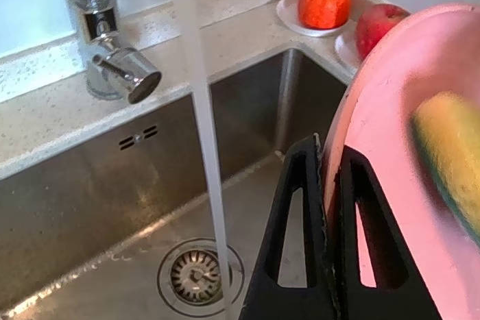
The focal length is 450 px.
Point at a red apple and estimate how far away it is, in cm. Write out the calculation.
Location: (382, 16)
Edges: (356, 43), (394, 5)
Size in pixels = sqrt((394 - 356)^2 + (43 - 5)^2) = 54 px
True size ≈ 6.7 cm
Distance from the camera = focal length * true size / size in pixels = 450 * 6.7 / 54 = 55.8 cm
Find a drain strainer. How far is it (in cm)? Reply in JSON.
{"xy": [187, 279], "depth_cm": 65.0}
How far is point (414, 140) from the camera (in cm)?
17.1
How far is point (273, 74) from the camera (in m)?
0.652
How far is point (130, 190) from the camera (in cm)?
59.9
